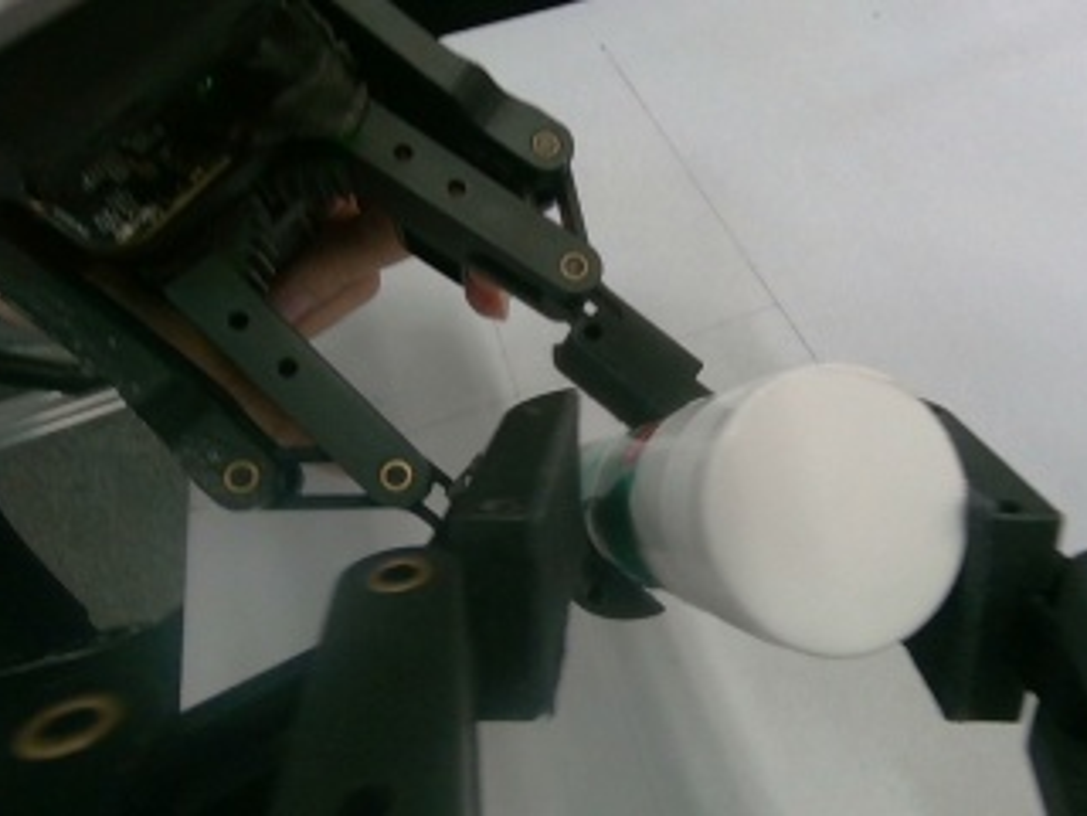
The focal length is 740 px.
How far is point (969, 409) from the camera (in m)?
0.22
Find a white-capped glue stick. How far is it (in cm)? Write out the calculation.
Pixel: (779, 504)
Edge pixels: (738, 388), (827, 655)
Size in pixels = √((827 − 738)² + (655 − 388)²) = 281 px
Actual size ≈ 2.9 cm
Depth = focal length × actual size ÷ size in pixels = 740 × 2.9 ÷ 281 = 7.6 cm
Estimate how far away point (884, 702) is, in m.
0.17
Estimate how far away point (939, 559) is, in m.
0.07
